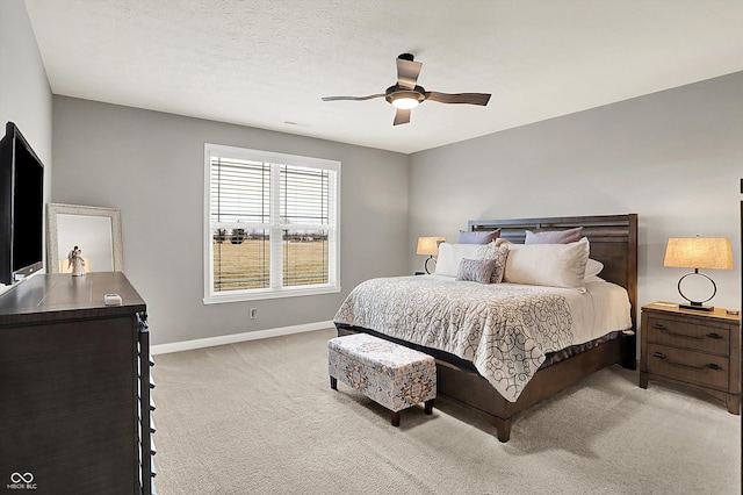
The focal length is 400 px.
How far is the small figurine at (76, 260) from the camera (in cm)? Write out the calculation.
Opposite edges: (75, 245), (78, 276)
True size ~ 18.2 cm
Size in pixels = sqrt((78 - 75)**2 + (276 - 245)**2) = 31 px
Distance from the camera = focal length * true size / size in pixels = 400 * 18.2 / 31 = 234.8 cm
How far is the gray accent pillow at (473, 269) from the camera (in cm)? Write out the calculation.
Opposite edges: (457, 271), (494, 271)
True size ~ 35.4 cm
Size in pixels = 494 - 457 = 37 px
Distance from the camera = focal length * true size / size in pixels = 400 * 35.4 / 37 = 382.7 cm
